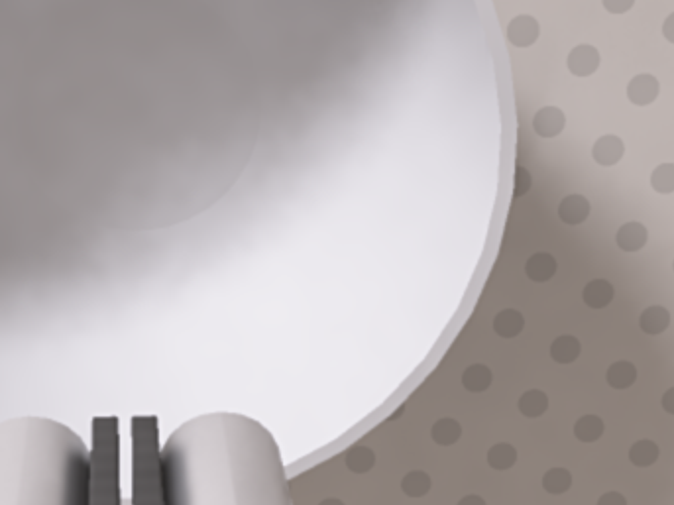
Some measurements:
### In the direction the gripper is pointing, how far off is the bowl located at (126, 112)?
About 168 millimetres.

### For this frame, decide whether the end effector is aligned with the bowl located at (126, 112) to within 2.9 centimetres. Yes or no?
Yes.

